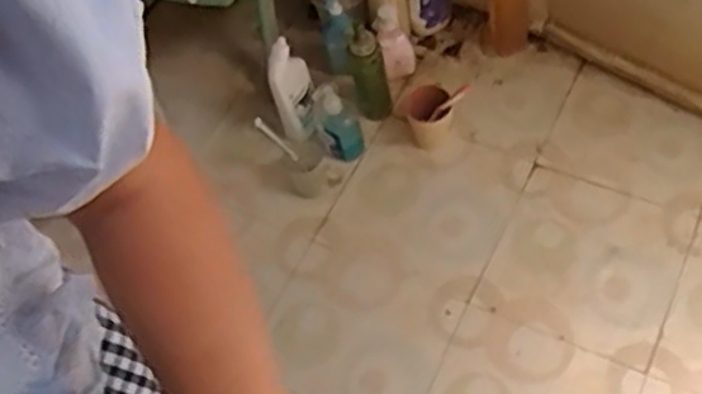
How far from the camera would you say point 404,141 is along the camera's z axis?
4.918 feet

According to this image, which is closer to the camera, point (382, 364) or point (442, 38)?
point (382, 364)

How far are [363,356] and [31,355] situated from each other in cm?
92.8

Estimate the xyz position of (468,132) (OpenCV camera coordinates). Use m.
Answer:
(0.214, -0.118, 1.492)

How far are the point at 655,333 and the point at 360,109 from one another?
648 millimetres

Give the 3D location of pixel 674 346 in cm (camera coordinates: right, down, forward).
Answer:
(49.1, 22.8, 122.9)

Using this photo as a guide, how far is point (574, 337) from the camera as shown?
1261mm

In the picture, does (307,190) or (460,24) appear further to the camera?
(460,24)

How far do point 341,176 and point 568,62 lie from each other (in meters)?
0.48

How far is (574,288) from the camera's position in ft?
4.29

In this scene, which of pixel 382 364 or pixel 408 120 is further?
pixel 408 120

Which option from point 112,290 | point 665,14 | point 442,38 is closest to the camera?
point 112,290

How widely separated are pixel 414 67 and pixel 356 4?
0.17 metres

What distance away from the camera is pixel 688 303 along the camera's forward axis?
1.27 meters

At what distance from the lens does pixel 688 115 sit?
4.666ft

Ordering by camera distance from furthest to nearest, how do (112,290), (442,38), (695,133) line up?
(442,38) → (695,133) → (112,290)

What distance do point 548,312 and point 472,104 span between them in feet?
1.40

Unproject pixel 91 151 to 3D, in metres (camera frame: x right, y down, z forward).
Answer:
(-0.083, -0.015, 0.274)

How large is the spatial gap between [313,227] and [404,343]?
267 mm

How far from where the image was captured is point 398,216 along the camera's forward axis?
143.9 centimetres

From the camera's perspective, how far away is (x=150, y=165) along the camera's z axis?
0.38m

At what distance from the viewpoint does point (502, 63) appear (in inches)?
61.34

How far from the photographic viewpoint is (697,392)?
119.3 cm
